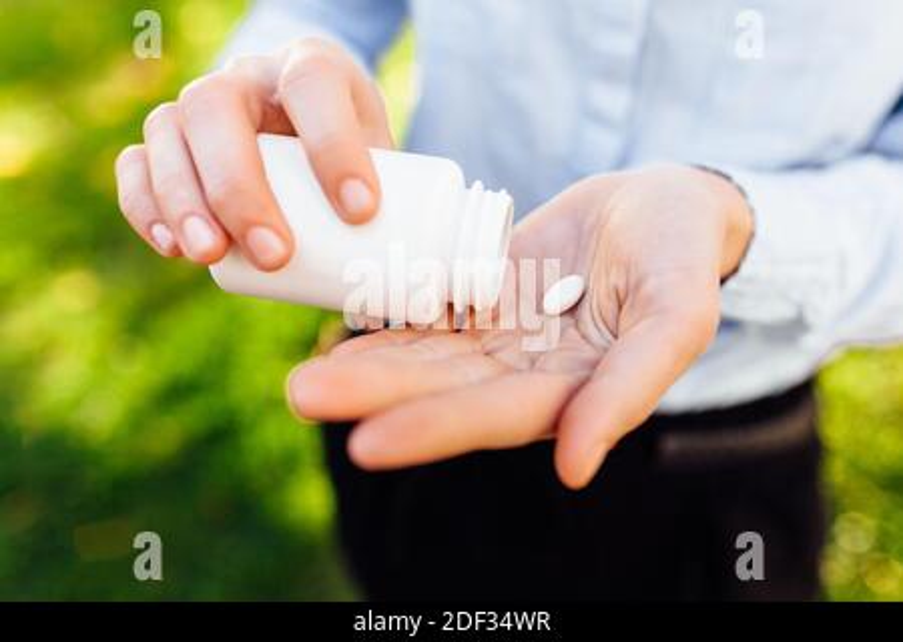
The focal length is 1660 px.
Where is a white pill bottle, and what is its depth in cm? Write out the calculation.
Position in the image: (388, 247)
Endpoints: (215, 263), (504, 243)
Apparent size = √((504 - 215)² + (263 - 243)²) = 290 px
True size ≈ 9.5 cm
Distance from the camera = focal length · true size / apparent size = 1660 · 9.5 / 290 = 54.4 cm
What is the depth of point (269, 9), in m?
0.690
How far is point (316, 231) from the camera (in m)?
0.543
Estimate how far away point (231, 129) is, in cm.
53.4
